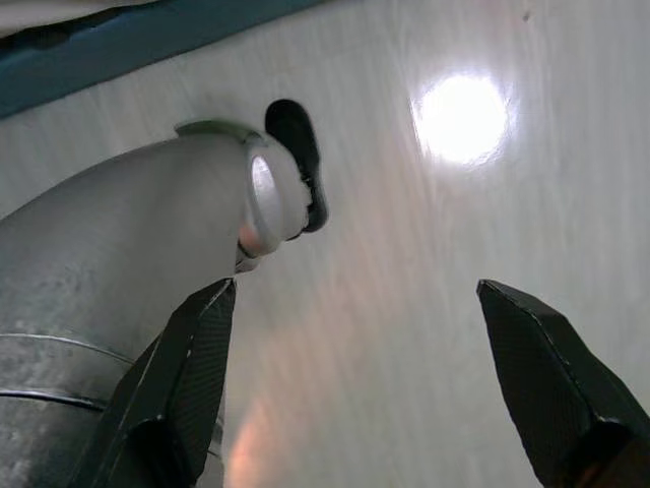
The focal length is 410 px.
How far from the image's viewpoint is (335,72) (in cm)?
56.3

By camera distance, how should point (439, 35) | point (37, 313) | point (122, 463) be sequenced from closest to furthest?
point (122, 463) < point (37, 313) < point (439, 35)

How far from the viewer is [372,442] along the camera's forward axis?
2.291 ft

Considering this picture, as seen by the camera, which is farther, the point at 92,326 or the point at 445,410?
the point at 445,410

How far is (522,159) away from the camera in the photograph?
573 mm

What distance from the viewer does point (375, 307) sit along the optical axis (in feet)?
2.104

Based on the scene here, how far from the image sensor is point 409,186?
1.945ft

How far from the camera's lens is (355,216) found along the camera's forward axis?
24.02 inches

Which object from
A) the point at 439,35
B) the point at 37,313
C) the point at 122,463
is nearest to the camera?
the point at 122,463

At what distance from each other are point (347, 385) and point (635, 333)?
44.2cm

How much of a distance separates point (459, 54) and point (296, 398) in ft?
1.897

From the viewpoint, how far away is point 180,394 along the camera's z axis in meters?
0.072

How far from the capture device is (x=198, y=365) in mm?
80

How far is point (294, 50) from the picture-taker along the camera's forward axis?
558 millimetres

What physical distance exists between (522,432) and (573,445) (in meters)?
0.019

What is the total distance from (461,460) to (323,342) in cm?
30.7

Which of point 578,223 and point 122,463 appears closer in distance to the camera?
point 122,463

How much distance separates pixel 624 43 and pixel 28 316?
2.230 ft

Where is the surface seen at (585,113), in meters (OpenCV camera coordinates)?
(0.350, -0.168, 0.552)

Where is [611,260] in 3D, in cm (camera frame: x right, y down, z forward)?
(41.7, 3.2, 59.8)

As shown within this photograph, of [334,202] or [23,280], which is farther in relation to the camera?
[334,202]

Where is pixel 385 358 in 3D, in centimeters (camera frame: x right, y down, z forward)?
(9.7, 19.0, 66.0)

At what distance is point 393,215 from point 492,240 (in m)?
0.148
